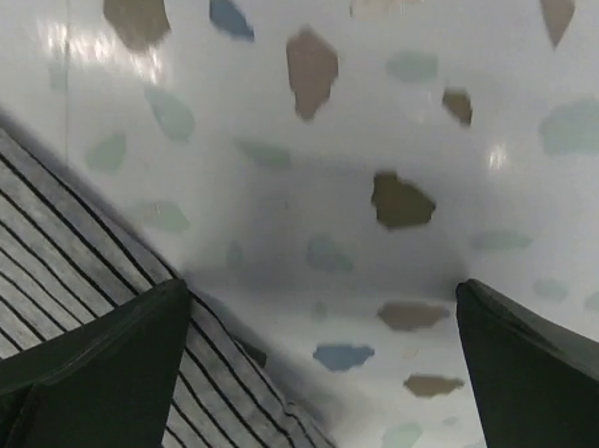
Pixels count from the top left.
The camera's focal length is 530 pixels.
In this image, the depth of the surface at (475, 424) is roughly 7.0 inches.
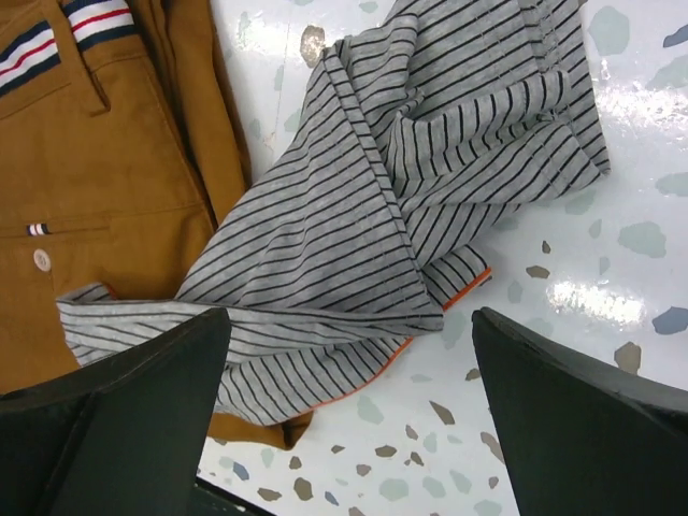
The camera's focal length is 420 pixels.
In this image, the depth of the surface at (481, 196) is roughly 6.8 inches.
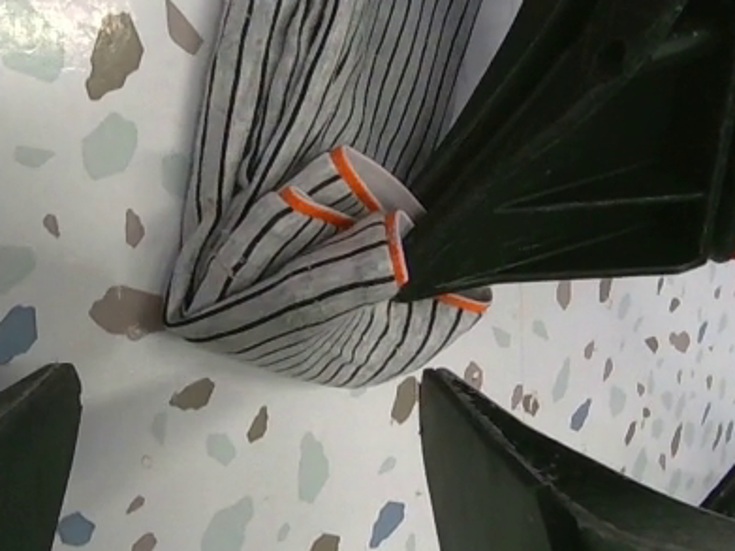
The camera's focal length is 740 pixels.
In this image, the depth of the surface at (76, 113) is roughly 5.9 inches.
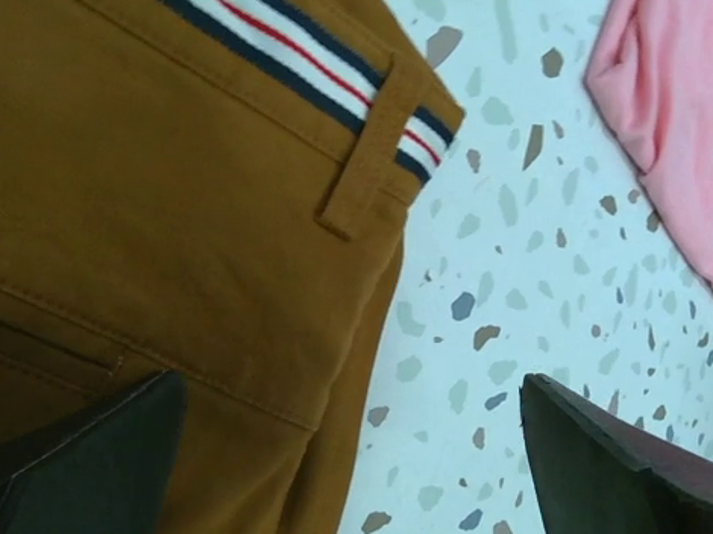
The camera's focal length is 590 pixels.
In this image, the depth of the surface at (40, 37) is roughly 5.0 inches.
